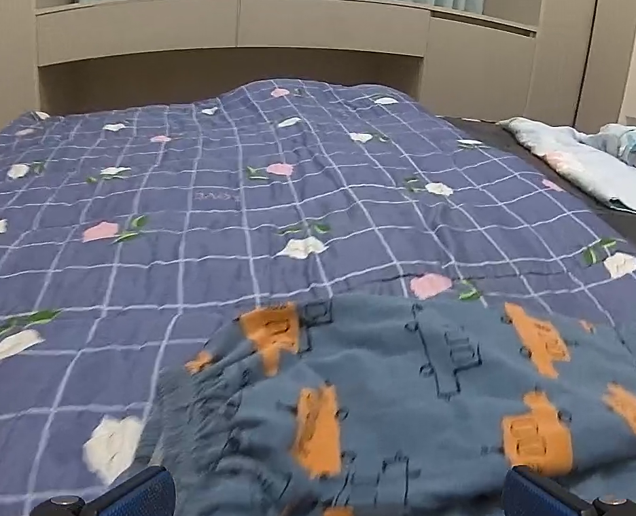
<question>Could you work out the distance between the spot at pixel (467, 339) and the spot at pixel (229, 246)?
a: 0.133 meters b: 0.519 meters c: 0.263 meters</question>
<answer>c: 0.263 meters</answer>
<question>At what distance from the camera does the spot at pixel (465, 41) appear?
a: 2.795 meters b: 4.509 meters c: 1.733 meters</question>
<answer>c: 1.733 meters</answer>
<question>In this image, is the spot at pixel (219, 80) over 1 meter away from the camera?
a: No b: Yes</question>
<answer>b: Yes</answer>
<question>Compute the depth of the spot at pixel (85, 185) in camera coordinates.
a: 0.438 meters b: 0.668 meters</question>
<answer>b: 0.668 meters</answer>
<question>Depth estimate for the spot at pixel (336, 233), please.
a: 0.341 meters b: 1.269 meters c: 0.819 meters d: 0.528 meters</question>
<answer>d: 0.528 meters</answer>
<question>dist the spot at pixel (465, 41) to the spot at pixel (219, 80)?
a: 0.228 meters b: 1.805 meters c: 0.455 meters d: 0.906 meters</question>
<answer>d: 0.906 meters</answer>
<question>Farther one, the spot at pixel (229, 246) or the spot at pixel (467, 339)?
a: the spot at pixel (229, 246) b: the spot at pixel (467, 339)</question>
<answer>a: the spot at pixel (229, 246)</answer>
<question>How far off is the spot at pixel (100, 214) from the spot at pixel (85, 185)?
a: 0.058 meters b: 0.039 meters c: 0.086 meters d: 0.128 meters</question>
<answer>d: 0.128 meters</answer>
